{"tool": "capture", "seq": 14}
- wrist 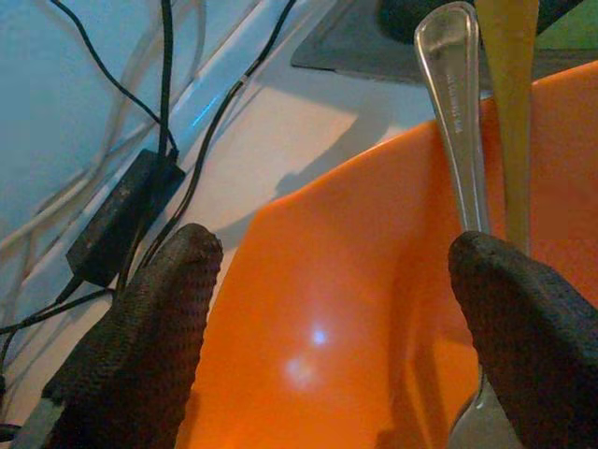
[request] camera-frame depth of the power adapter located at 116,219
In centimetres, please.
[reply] 35.8 centimetres
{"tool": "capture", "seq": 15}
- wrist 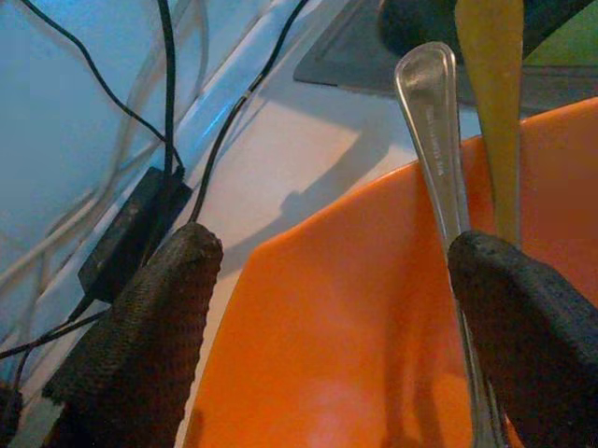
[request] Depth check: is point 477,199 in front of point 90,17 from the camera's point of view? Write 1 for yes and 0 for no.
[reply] 1
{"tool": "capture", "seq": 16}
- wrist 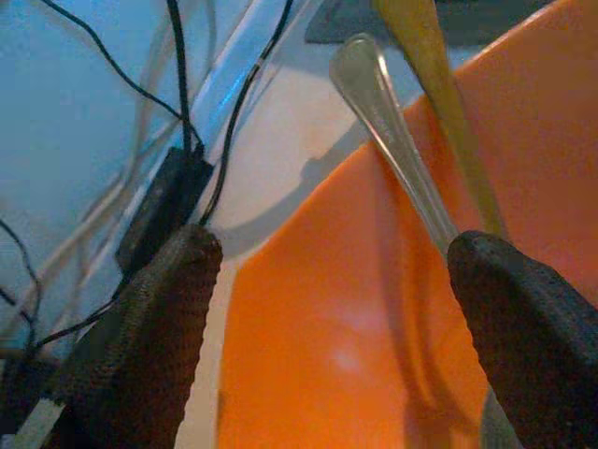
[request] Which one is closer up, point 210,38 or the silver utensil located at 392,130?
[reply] the silver utensil located at 392,130
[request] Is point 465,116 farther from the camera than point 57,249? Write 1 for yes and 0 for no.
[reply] 0
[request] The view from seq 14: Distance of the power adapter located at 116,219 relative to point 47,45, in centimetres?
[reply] 15.8 centimetres
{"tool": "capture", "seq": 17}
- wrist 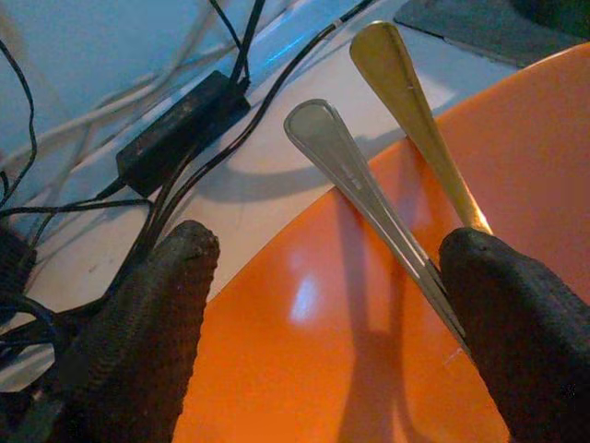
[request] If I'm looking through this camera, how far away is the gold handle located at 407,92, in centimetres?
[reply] 11.9 centimetres
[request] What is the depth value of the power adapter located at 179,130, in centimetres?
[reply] 34.5 centimetres
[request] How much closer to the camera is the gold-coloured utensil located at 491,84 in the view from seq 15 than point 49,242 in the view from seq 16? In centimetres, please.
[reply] 28.2 centimetres
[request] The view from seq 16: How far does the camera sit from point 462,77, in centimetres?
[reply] 11.6 centimetres
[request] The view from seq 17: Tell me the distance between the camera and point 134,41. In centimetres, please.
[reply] 34.1 centimetres
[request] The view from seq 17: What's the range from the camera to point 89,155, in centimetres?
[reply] 38.5 centimetres
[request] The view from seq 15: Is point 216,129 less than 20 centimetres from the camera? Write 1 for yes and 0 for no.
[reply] 0
